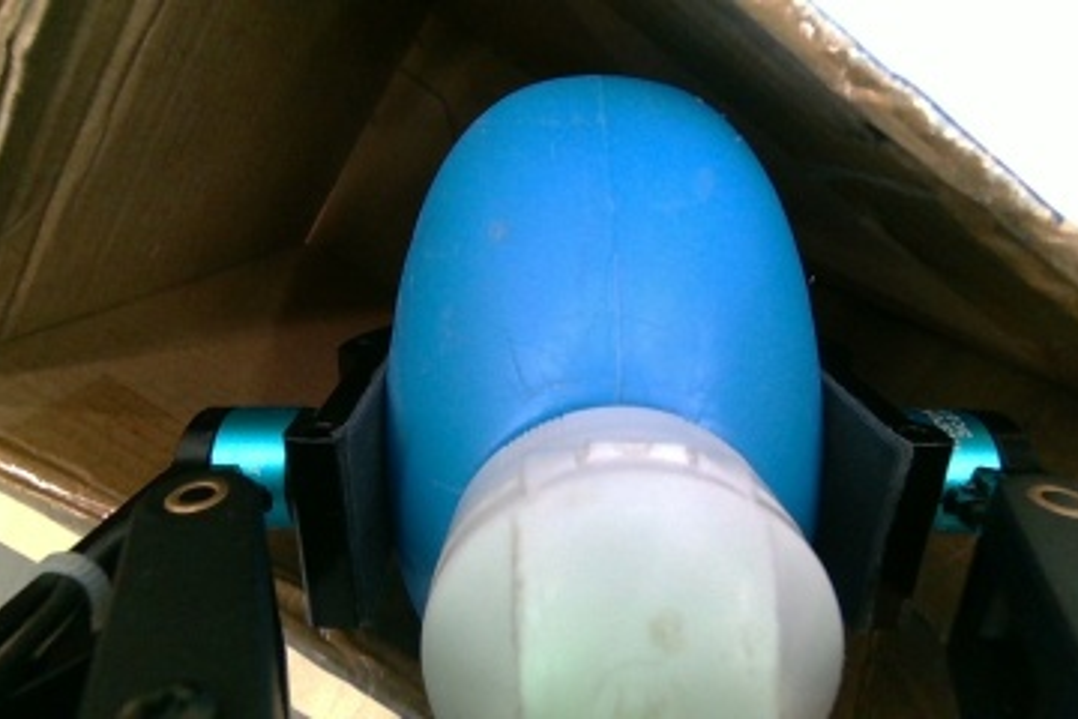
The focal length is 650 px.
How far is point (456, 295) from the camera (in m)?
0.087
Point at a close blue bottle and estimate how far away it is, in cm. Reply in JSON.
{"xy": [606, 381], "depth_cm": 7.8}
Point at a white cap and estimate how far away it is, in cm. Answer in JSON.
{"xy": [633, 591], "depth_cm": 5.4}
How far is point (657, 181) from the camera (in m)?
0.087
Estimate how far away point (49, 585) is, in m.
0.066
